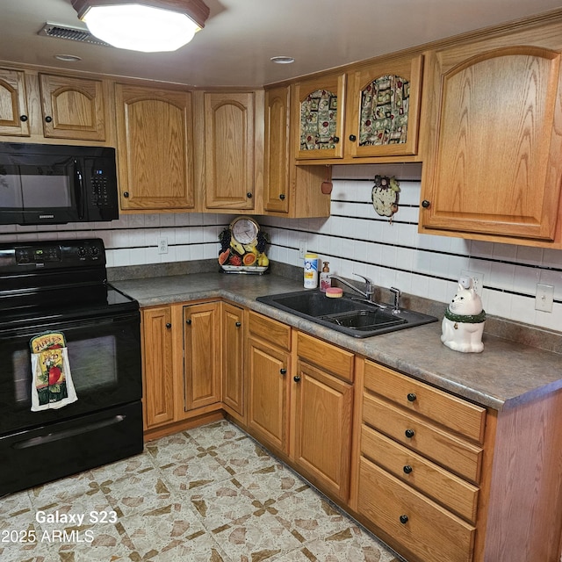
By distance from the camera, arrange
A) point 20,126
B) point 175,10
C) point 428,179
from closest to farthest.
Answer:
point 175,10, point 428,179, point 20,126

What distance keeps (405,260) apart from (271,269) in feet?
3.92

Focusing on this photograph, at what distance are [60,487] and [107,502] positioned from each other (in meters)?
0.30

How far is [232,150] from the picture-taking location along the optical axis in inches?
123

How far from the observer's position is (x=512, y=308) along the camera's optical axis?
2.16m

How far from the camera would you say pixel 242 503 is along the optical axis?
2412 millimetres

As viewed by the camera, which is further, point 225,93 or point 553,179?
point 225,93

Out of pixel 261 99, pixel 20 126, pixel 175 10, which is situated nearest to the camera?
pixel 175 10

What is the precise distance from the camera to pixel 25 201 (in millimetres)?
2594

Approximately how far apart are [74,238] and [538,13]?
2.59 meters

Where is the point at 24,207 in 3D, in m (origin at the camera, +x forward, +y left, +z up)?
(2.59, 1.32, 0.38)

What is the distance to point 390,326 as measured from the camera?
2.36 meters

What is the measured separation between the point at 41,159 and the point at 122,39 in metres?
1.09

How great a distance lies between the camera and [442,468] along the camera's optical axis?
1801mm

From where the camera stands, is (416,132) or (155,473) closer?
(416,132)

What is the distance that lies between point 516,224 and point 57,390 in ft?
7.16

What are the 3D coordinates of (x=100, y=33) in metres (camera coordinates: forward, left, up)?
(1.74, 0.62, 0.85)

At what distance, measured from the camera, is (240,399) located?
299 cm

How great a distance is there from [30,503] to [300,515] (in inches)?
50.9

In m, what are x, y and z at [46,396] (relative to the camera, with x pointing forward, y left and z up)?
(2.44, 1.13, -0.56)

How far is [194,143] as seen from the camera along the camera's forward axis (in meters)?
3.14

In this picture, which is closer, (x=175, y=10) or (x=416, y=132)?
(x=175, y=10)

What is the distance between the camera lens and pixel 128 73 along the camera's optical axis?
272 cm
